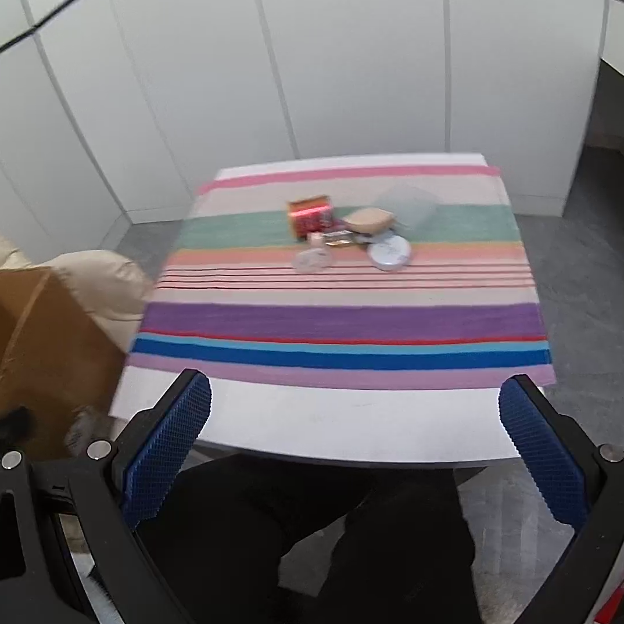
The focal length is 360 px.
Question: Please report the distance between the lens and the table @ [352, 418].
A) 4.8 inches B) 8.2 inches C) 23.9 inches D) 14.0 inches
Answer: D

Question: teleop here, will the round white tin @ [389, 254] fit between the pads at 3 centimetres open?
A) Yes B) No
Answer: B

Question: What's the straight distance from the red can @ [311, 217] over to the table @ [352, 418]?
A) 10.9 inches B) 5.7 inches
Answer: A

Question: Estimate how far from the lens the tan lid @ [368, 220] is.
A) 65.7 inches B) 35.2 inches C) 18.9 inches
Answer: C

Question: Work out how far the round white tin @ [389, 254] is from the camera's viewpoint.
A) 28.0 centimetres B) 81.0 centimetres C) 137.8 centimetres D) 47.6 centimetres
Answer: D

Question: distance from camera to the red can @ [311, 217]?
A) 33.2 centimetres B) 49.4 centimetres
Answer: B

